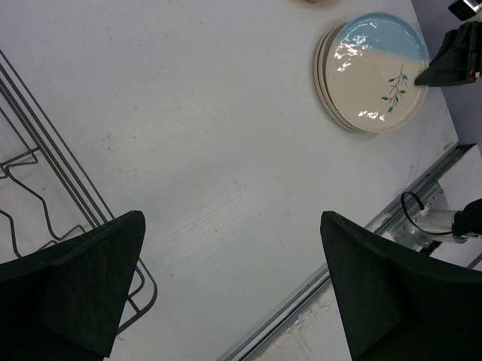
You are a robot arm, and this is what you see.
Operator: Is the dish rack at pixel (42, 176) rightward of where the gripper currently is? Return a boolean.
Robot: false
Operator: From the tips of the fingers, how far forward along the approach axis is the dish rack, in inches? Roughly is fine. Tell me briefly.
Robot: 5 in in the pointing direction.
